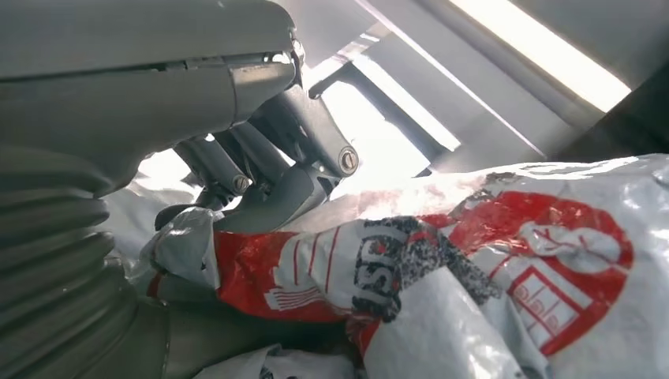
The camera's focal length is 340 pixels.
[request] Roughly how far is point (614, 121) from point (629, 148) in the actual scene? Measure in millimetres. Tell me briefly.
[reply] Roughly 32 mm.
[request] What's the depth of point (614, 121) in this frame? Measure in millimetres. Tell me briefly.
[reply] 353 mm, roughly.
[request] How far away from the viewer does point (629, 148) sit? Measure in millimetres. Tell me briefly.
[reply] Maybe 342 mm.
